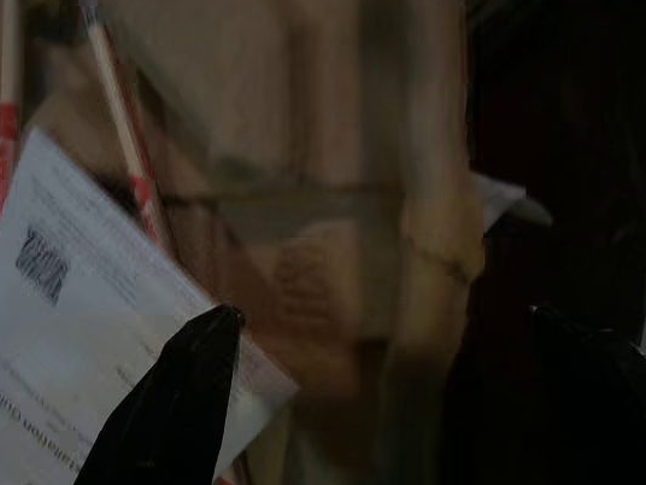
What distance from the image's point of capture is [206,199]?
127 millimetres

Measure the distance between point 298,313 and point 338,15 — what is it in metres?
0.071

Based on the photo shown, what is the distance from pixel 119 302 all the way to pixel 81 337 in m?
0.017

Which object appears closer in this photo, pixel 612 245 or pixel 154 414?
pixel 154 414

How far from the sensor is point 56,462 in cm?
14.7

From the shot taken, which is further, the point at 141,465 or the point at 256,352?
the point at 256,352

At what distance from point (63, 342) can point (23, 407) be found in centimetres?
2.9

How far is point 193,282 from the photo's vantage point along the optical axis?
0.132 meters

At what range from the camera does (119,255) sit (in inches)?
5.31

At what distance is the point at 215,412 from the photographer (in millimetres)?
94

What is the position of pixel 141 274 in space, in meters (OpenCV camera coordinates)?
(-0.049, 0.009, 0.134)

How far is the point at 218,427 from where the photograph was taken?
0.320 feet

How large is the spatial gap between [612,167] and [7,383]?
192 mm

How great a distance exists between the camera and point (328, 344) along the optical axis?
12.6 cm

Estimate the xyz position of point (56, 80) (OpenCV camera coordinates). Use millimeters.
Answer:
(-79, -48, 148)

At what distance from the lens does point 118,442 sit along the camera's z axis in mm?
71

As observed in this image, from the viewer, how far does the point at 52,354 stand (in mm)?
141

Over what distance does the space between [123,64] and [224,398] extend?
0.312ft

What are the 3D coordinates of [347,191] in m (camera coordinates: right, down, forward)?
(0.006, -0.012, 0.115)
